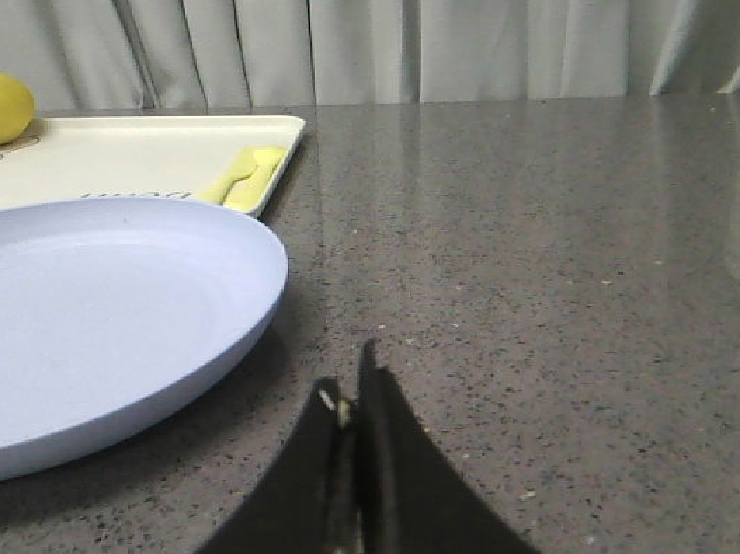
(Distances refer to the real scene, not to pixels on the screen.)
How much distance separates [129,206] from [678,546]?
0.315 meters

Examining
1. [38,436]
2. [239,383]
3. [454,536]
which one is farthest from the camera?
[239,383]

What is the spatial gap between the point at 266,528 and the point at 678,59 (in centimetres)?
74.8

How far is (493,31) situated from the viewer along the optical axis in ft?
2.301

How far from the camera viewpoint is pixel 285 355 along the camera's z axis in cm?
30.2

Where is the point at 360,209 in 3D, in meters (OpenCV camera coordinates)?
(-0.007, -0.045, 0.455)

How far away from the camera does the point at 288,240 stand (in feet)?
1.359

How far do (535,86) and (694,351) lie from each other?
1.611 feet

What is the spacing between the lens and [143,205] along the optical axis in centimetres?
39.1

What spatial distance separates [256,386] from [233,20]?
0.544m

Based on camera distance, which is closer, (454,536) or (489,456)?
(454,536)

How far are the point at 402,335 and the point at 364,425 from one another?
0.716ft

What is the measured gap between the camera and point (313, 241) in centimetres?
41.1

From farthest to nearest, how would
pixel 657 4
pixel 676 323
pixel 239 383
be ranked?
pixel 657 4, pixel 676 323, pixel 239 383

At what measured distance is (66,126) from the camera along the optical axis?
0.655m

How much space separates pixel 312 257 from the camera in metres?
0.391

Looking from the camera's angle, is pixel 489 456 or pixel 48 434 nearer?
pixel 48 434

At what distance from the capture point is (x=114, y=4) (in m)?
0.693

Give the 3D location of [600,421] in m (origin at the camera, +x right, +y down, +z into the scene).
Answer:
(0.083, 0.052, 0.258)

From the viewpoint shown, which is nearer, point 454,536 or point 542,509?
point 454,536

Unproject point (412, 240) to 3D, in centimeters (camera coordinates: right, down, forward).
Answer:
(2.5, -2.2, 40.8)

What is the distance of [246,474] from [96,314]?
0.144m

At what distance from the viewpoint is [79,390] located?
28.0 centimetres
